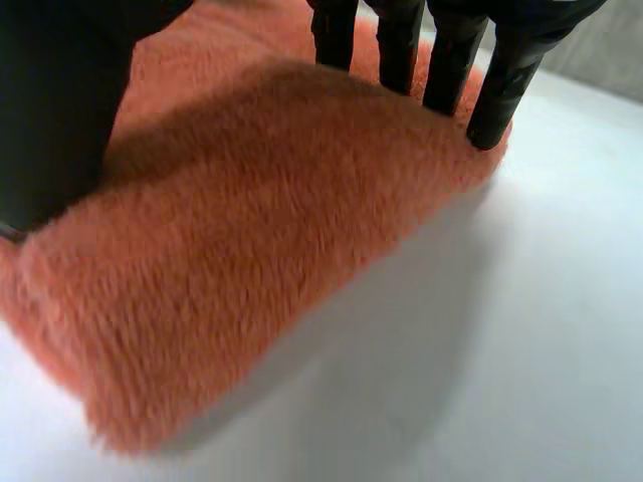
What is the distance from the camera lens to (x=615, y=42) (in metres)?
0.46

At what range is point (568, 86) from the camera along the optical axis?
45.5cm

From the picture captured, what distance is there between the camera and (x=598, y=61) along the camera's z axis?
474 mm

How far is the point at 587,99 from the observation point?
418 mm

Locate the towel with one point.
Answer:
(252, 252)

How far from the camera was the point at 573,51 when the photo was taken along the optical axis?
488mm

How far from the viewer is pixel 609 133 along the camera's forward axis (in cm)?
32.4

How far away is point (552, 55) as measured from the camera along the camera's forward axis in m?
0.51
